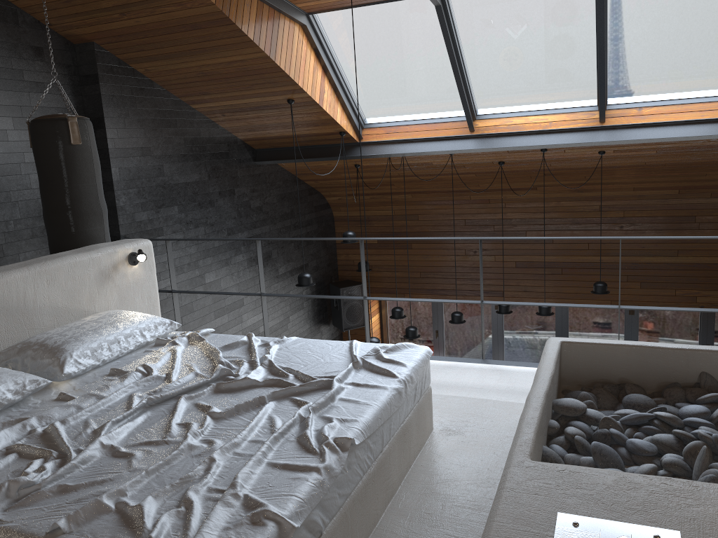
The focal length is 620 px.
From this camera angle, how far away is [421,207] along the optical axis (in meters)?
9.25

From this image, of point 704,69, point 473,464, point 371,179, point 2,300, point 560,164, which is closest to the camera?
point 473,464

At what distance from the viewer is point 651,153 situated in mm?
6800

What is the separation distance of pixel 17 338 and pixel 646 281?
7.67 meters

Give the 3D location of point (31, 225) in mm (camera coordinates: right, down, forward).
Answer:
(-2620, -340, 4970)

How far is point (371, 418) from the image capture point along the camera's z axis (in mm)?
2304

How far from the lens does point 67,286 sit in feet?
11.3

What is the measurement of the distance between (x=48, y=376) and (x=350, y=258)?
7.23 meters

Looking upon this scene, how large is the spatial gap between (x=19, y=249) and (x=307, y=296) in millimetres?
2282

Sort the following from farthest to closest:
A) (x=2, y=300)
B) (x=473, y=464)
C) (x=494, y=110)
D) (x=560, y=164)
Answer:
1. (x=560, y=164)
2. (x=494, y=110)
3. (x=2, y=300)
4. (x=473, y=464)

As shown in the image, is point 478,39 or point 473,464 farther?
point 478,39

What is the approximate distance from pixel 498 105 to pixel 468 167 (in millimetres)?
1249

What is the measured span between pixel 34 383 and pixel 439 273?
7270 millimetres

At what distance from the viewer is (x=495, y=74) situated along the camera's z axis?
621cm

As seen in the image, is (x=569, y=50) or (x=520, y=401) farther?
(x=569, y=50)

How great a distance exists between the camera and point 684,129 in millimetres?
5935

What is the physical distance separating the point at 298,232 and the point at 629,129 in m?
4.49

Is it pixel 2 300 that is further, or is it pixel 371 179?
pixel 371 179

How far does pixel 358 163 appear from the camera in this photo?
794cm

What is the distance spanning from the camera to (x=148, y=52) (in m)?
5.41

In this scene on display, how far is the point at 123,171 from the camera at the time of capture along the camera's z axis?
5.64 m

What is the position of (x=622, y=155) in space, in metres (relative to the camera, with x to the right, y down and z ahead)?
(2.95, -1.25, 6.95)

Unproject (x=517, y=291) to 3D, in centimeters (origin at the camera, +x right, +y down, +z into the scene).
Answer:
(230, 34, 905)
